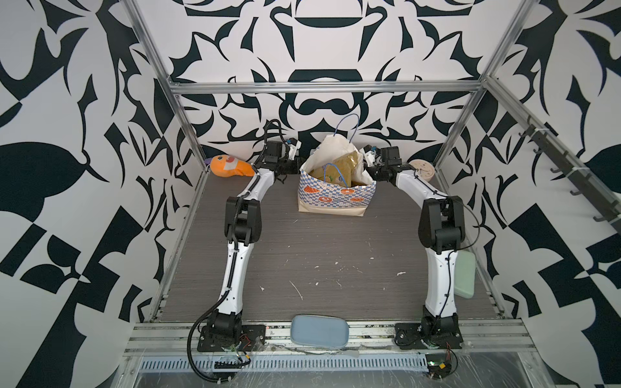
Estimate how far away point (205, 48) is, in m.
0.851
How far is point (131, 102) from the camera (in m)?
0.774
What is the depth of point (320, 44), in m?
0.851
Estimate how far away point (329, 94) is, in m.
0.995
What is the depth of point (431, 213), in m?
0.601
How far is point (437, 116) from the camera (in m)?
1.081
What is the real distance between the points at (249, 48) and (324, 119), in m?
0.404
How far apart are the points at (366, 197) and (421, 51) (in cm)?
55.4
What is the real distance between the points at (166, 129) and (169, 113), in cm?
8.0
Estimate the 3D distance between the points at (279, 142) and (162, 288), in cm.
69.1
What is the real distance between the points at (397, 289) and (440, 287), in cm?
24.4
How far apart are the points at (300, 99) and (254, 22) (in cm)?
31.0
